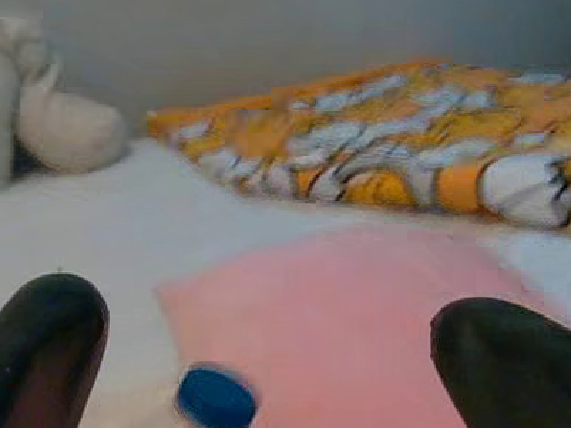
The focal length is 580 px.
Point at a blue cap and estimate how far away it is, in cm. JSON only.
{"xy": [214, 398], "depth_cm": 20.1}
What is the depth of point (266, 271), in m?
0.36
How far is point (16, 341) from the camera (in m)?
0.08
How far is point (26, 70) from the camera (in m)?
1.03
